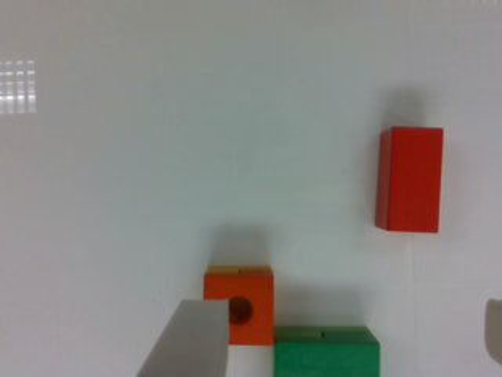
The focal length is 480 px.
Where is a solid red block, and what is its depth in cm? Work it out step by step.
Position in the image: (408, 193)
Edge pixels: (406, 229), (412, 127)
Size in pixels = sqrt((412 - 406)^2 + (229 - 127)^2) = 102 px
True size ≈ 5.7 cm
Distance = focal length * true size / size in pixels = 480 * 5.7 / 102 = 26.8 cm
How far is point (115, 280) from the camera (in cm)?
29.7
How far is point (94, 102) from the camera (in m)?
0.30
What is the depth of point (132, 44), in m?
0.30
